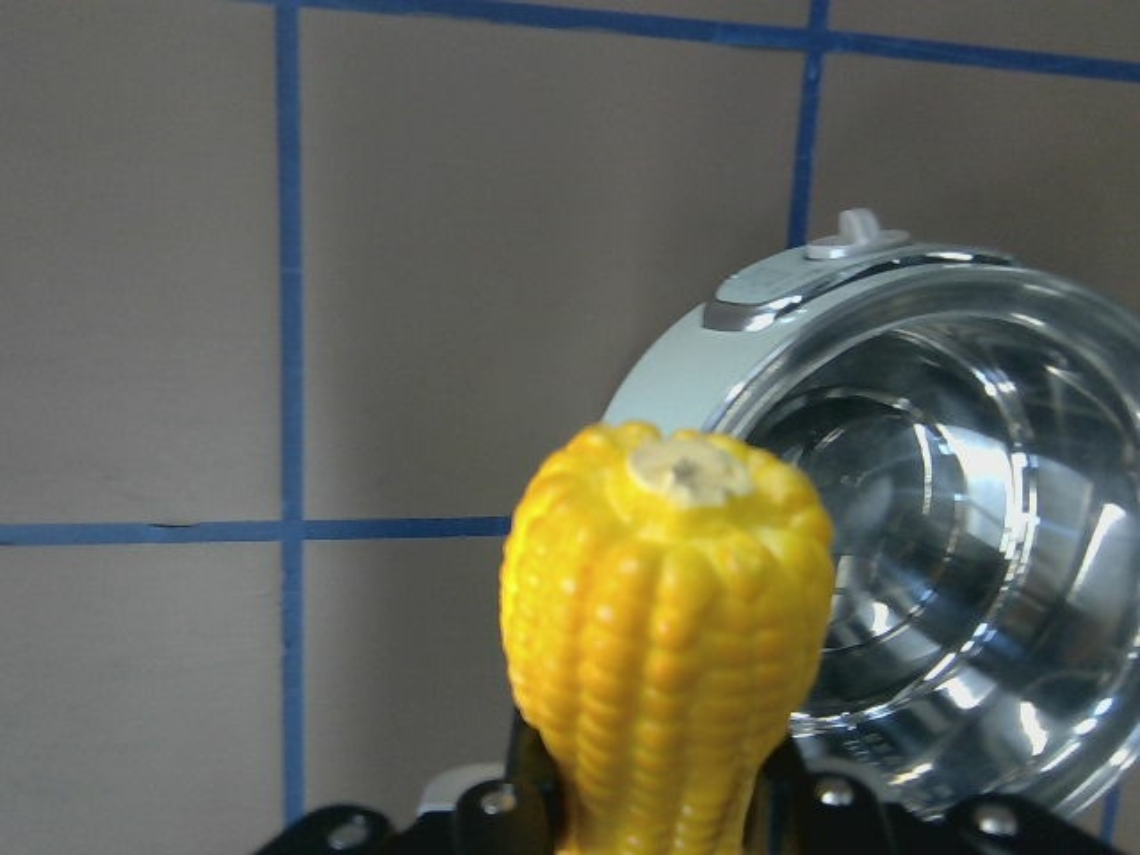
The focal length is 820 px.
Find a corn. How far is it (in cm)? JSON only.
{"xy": [667, 579], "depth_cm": 10.7}
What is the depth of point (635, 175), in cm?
38.6
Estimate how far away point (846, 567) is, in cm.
41.6
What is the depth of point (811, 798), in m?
0.111
